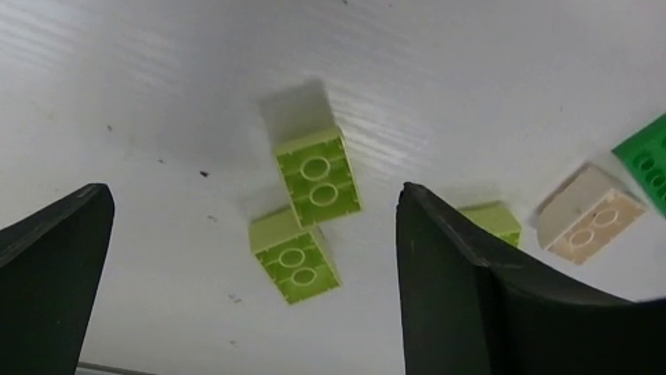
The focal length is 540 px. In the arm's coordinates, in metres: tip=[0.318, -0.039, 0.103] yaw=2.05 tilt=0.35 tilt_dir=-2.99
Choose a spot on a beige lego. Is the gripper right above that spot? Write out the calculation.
Beige lego: pixel (592, 208)
Spot straight below the gripper: (217, 61)
Error right in the image ≈ 0.187 m
Error up in the image ≈ -0.080 m
Image right, in the arm's axes = (cos(yaw), sin(yaw)) = (cos(2.05), sin(2.05)) = (-0.461, 0.887)
Image up, in the arm's axes = (-sin(yaw), cos(yaw)) = (-0.887, -0.461)
Move = error right × image right + error up × image up = 0.187 × (-0.461, 0.887) + (-0.080) × (-0.887, -0.461) = (-0.015, 0.203) m
Target = tip + move = (0.318, -0.039) + (-0.015, 0.203) = (0.303, 0.164) m
Distance to move = √((-0.015)² + 0.203²) = 0.204 m
Lined up (within 0.02 m)? 0.204 ≥ 0.02, so no
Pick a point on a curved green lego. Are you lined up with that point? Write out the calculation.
Curved green lego: pixel (313, 161)
Spot straight below the gripper: (217, 61)
Error right in the image ≈ 0.040 m
Error up in the image ≈ -0.041 m
Image right, in the arm's axes = (cos(yaw), sin(yaw)) = (cos(2.05), sin(2.05)) = (-0.461, 0.887)
Image up, in the arm's axes = (-sin(yaw), cos(yaw)) = (-0.887, -0.461)
Move = error right × image right + error up × image up = 0.040 × (-0.461, 0.887) + (-0.041) × (-0.887, -0.461) = (0.018, 0.054) m
Target = tip + move = (0.318, -0.039) + (0.018, 0.054) = (0.336, 0.015) m
Distance to move = √(0.018² + 0.054²) = 0.057 m
Lined up (within 0.02 m)? 0.057 ≥ 0.02, so no
